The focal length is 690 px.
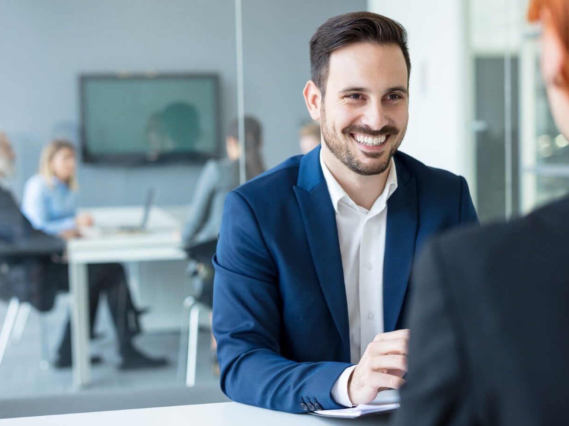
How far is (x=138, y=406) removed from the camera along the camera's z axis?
151 cm

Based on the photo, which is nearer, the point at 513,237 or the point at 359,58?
the point at 513,237

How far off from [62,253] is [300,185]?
2.17 meters

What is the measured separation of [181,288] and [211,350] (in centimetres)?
38

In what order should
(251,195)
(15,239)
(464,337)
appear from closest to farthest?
(464,337) → (251,195) → (15,239)

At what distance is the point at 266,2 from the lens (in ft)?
11.6

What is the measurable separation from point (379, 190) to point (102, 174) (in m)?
2.12

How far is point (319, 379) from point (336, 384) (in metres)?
0.03

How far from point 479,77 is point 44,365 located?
293 centimetres

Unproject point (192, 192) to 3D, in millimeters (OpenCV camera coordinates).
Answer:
(-470, -105, 3538)

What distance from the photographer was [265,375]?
129 cm

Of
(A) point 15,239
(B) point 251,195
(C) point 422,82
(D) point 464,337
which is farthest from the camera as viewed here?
(C) point 422,82

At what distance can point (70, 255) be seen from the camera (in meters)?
3.46

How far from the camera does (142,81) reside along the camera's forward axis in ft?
11.3

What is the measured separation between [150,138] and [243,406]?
7.78ft

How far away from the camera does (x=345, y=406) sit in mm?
1218

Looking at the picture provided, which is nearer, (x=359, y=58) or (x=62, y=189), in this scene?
(x=359, y=58)

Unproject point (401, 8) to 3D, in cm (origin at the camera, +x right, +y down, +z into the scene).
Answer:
(67, -117, 396)

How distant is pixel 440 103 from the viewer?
4.15 meters

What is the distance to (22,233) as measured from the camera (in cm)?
338

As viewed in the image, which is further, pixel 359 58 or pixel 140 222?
pixel 140 222

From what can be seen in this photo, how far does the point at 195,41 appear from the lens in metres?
3.49

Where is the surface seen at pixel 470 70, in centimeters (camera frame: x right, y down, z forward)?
(111, -85, 416)
